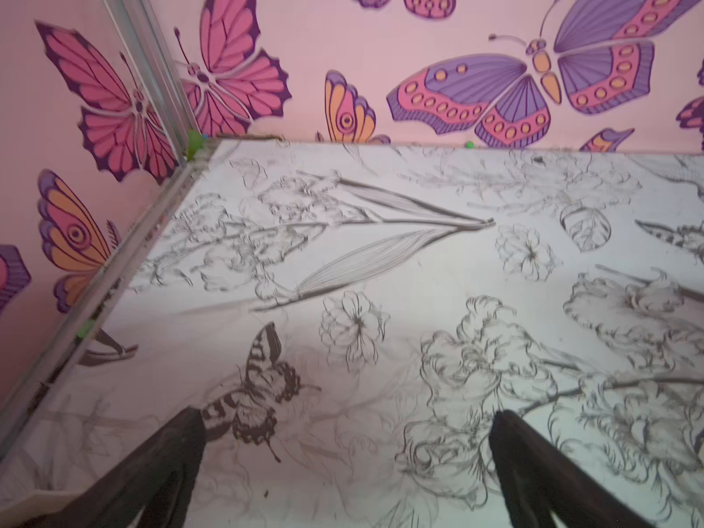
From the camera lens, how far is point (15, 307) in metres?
0.254

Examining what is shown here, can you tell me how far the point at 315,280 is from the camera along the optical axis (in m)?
0.262

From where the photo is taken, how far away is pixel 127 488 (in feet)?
0.214

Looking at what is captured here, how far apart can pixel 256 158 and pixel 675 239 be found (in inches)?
18.00

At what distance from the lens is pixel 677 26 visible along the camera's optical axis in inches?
12.31

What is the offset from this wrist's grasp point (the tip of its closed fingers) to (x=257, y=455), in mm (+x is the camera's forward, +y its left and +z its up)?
(86, 57, -61)

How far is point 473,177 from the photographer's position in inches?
13.75

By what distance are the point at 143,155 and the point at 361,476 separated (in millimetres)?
430

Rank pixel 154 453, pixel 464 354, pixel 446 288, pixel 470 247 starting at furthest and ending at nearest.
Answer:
pixel 470 247 → pixel 446 288 → pixel 464 354 → pixel 154 453

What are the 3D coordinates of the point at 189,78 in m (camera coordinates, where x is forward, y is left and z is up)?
(0.394, 0.219, 0.234)

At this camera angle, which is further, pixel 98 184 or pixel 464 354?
pixel 98 184

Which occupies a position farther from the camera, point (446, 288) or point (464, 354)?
point (446, 288)

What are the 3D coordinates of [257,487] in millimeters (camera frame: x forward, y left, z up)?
(173, 54, -121)

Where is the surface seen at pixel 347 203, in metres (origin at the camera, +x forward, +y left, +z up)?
(0.326, 0.006, 0.063)

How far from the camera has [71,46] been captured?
28.9 cm

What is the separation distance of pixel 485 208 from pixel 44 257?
0.436 meters

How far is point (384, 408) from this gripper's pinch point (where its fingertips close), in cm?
11.2

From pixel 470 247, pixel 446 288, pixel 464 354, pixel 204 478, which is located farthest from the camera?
pixel 470 247

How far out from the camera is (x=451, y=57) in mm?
351

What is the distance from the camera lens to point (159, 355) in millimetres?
222

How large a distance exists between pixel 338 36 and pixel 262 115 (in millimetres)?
146

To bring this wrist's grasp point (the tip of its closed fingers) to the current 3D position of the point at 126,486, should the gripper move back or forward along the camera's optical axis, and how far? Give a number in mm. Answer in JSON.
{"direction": "back", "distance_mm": 31}

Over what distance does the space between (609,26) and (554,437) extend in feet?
1.303

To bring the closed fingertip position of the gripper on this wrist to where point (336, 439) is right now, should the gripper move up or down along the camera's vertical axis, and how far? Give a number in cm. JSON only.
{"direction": "down", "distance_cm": 5.4}

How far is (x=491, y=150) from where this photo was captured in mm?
383

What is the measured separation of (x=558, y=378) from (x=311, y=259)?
0.689 ft

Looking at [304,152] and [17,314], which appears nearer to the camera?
[17,314]
